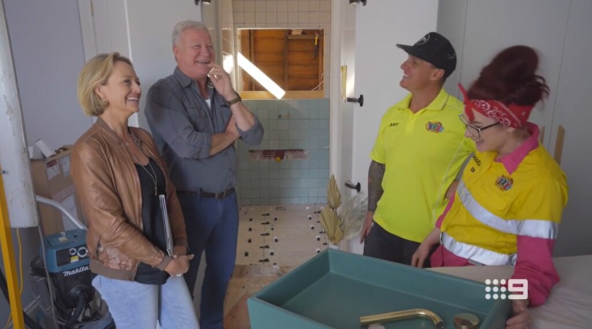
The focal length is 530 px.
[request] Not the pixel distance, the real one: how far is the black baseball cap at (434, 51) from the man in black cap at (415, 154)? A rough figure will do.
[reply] 0.4 m
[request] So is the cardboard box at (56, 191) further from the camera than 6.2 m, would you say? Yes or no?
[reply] no
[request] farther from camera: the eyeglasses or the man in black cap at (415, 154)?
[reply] the man in black cap
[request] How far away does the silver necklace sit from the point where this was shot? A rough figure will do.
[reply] 2.1 m
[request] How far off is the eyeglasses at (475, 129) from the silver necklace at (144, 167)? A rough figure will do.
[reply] 1.2 m
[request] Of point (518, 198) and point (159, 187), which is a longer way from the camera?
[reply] point (159, 187)
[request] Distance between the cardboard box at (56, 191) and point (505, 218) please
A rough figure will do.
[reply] 2.1 m
